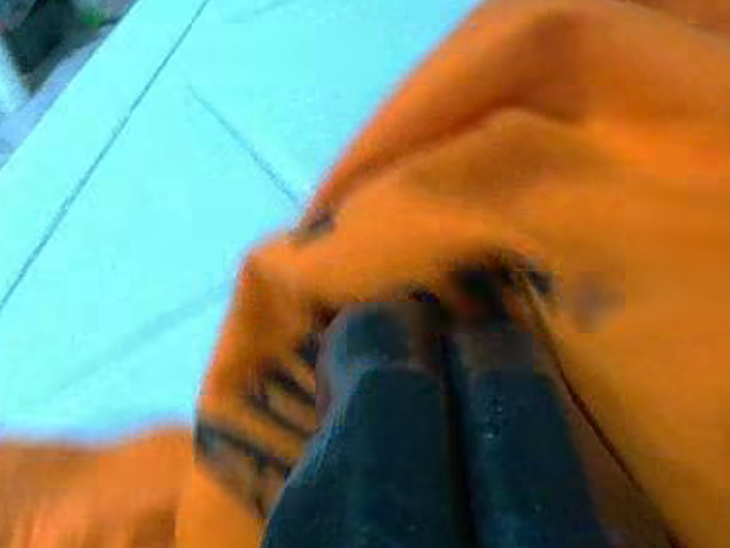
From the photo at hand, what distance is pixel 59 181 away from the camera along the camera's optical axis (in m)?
0.229

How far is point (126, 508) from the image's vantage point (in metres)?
0.127

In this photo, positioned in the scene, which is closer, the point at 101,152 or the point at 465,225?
the point at 465,225

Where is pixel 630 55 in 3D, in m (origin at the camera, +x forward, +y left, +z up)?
(0.112, -0.038, 0.031)

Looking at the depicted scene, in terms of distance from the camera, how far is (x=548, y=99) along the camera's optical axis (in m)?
0.114

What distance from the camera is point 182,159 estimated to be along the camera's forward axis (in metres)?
0.232

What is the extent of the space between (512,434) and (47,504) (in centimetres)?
9.7

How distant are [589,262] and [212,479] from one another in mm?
58

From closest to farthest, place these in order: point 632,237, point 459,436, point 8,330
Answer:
point 459,436 < point 632,237 < point 8,330

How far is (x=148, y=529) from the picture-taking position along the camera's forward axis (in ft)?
0.405

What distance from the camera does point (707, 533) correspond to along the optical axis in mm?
69

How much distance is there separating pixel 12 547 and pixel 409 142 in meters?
0.092

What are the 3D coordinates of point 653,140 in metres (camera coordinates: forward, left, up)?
(0.111, -0.041, 0.019)

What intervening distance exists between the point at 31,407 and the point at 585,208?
0.119 m

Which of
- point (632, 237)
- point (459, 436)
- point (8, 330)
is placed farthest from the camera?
point (8, 330)

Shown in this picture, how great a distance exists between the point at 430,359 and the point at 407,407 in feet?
0.034

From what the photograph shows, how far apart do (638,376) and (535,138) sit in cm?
4.1

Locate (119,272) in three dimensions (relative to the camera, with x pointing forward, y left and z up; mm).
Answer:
(197, 61, 0)

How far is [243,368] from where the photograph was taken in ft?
0.361

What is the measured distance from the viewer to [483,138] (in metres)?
0.108

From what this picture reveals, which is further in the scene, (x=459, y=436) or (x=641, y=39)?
(x=641, y=39)

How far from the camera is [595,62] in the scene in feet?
0.371

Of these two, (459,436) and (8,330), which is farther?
(8,330)
